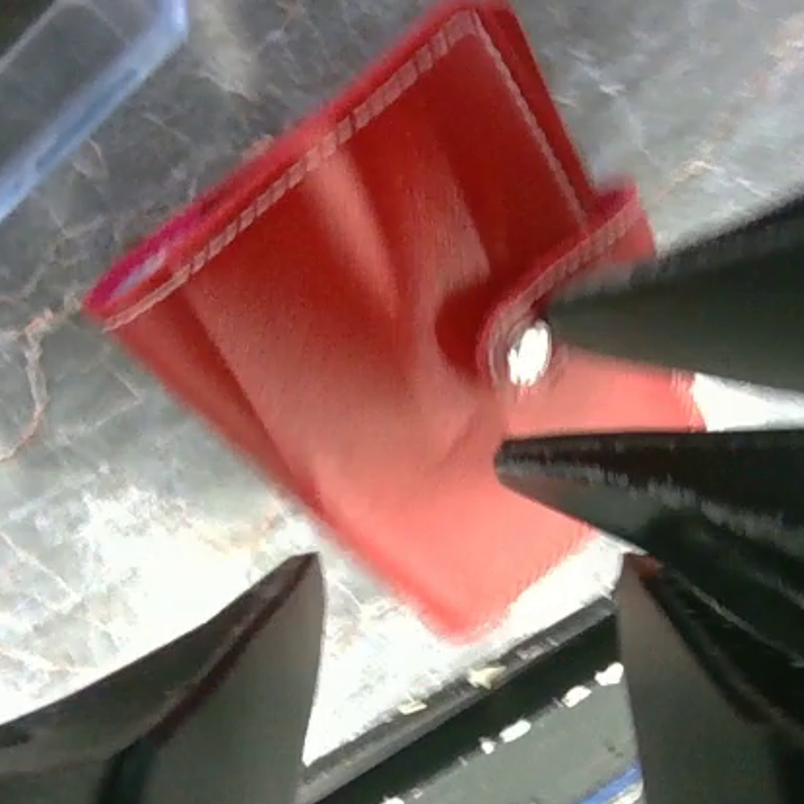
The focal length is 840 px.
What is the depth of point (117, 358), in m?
0.136
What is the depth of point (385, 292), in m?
0.137
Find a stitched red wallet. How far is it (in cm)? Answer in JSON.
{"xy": [321, 305], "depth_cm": 13.5}
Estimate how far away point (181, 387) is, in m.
0.135
